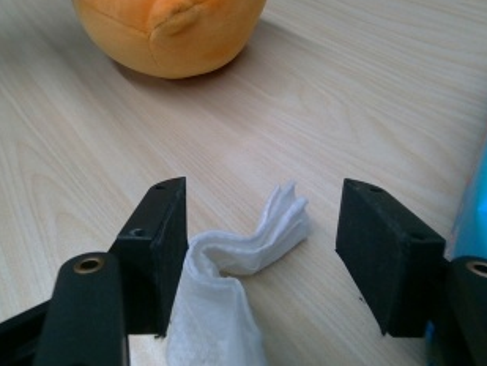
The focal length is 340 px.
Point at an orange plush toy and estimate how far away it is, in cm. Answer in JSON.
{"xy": [172, 32], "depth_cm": 21.0}
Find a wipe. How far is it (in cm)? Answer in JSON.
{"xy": [215, 338], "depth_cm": 14.1}
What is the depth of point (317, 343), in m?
0.14
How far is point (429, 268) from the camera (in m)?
0.07
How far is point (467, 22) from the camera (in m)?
0.27
